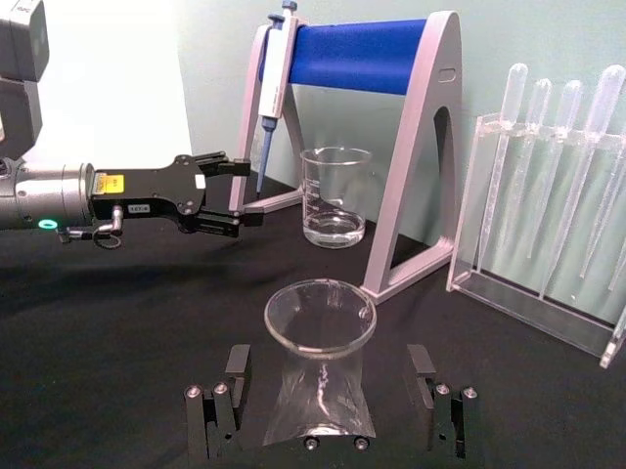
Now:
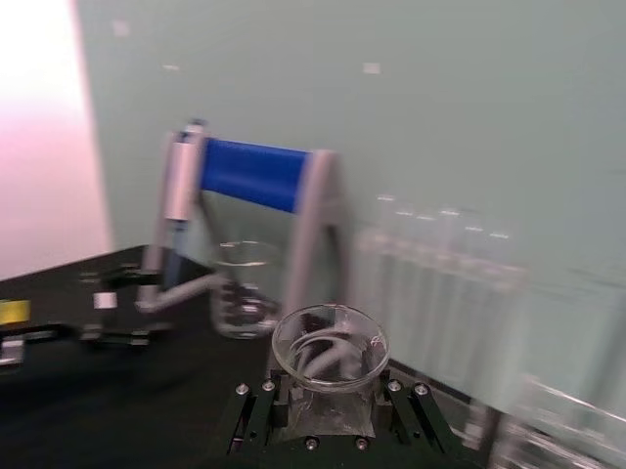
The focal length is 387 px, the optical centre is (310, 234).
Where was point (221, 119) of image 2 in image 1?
[311, 15]
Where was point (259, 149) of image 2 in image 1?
[361, 25]
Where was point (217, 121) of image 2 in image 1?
[306, 18]
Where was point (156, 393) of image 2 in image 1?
[247, 287]
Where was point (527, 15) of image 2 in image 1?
out of view
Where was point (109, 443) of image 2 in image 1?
[205, 324]
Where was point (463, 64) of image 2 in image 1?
out of view
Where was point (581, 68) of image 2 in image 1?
out of view
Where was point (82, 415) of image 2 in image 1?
[179, 300]
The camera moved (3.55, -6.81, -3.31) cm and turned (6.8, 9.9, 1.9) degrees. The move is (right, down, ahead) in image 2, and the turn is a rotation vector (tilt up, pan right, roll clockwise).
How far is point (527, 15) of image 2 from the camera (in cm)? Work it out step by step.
In image 1: out of view, so can't triangulate
Depth by eye ≈ 32.5 cm
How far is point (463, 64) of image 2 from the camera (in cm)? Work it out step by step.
In image 1: out of view, so can't triangulate
Depth by eye ≈ 36.9 cm
